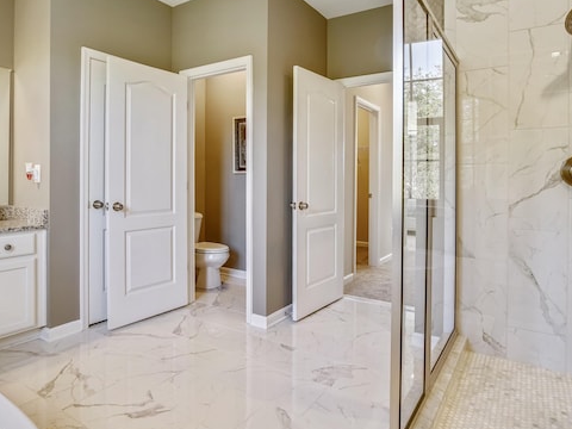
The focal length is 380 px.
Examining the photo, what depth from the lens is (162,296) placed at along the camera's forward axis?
3.21 meters

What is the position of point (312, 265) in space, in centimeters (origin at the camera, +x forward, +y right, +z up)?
(322, 23, -42)

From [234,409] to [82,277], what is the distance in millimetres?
1635

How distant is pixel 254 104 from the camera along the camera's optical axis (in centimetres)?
297

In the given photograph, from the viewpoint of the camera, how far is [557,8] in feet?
6.79

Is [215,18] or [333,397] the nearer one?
[333,397]

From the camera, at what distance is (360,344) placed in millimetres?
2633

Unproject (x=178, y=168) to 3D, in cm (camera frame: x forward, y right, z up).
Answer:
(328, -90, 39)

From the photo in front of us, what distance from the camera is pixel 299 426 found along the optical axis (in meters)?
1.76

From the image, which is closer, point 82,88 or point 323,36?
point 82,88

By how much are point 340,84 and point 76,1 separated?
2.14 meters

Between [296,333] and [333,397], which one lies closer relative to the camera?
[333,397]

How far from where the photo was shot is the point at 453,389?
6.49 feet

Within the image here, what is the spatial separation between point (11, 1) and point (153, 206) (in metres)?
1.79

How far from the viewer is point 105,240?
295 cm

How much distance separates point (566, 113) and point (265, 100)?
6.39ft

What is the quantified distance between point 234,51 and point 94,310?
88.8 inches

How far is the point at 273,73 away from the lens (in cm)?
294

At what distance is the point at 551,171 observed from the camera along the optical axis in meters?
2.14

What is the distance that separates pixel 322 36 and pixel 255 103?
115 centimetres

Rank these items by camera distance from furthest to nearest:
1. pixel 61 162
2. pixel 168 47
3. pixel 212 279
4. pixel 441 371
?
pixel 212 279 → pixel 168 47 → pixel 61 162 → pixel 441 371

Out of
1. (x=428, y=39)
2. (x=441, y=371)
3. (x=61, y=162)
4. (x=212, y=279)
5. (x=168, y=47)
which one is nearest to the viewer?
(x=428, y=39)

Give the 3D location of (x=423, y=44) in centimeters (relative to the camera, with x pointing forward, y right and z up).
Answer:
(164, 60, 74)
